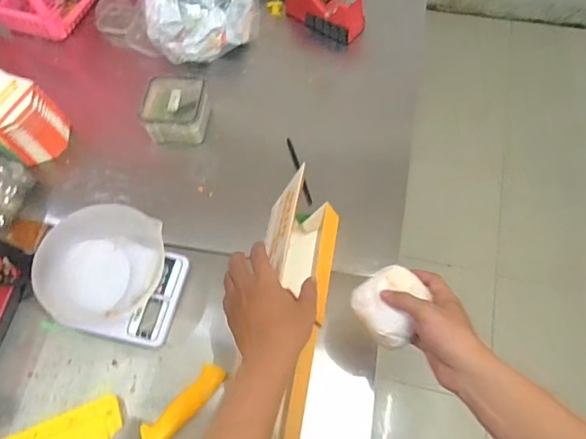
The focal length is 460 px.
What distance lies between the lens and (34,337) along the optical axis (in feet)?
2.212

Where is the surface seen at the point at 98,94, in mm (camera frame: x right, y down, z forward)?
(-416, -268, 992)

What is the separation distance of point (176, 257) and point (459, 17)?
2.034 m

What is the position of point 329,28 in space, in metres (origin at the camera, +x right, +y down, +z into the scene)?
(0.070, -0.367, 0.892)

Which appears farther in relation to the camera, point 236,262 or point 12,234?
point 12,234

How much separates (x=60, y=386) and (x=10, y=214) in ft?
0.948

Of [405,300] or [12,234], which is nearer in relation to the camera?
[405,300]

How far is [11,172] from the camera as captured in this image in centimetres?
74.2

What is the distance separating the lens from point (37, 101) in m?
0.761

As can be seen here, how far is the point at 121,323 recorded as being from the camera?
64.9 cm

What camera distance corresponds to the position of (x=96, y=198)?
2.574 ft

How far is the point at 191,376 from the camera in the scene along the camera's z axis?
2.158 feet

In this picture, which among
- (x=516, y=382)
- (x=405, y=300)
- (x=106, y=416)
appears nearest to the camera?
(x=516, y=382)

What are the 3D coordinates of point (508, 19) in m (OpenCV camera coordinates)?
(0.959, -0.892, 2.067)

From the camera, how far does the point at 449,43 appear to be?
2280 millimetres

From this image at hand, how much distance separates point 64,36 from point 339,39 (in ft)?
1.823

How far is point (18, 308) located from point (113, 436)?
0.824 feet

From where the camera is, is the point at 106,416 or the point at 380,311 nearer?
the point at 380,311

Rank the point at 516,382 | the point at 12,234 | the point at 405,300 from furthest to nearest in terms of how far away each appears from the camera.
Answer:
the point at 12,234 > the point at 405,300 > the point at 516,382

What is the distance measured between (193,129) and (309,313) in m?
0.439

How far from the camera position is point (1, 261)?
0.640 metres

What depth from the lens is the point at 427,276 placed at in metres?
0.533

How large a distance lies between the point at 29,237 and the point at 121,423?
33.0 centimetres
